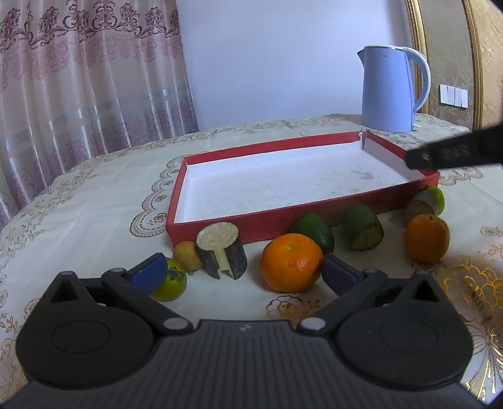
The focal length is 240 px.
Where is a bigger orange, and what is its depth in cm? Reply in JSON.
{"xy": [290, 260], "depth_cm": 15.1}
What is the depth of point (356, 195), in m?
0.20
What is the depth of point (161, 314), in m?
0.06
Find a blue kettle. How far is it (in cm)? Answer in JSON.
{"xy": [390, 105], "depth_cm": 48.1}
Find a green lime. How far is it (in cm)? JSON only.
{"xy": [311, 225], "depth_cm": 18.6}
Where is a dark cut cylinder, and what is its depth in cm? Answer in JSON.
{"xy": [219, 247], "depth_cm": 16.7}
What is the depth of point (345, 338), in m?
0.05
